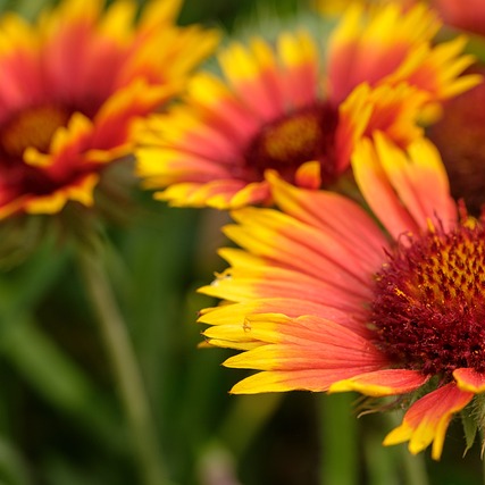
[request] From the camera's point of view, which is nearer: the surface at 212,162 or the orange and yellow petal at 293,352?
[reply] The orange and yellow petal at 293,352
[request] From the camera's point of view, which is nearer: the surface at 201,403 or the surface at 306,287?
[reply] The surface at 306,287
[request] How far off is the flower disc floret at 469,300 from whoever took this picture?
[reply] 7.6 inches
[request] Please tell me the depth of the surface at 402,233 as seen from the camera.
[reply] 8.2 inches
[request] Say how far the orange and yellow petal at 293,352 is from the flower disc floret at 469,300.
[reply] 1.0 inches
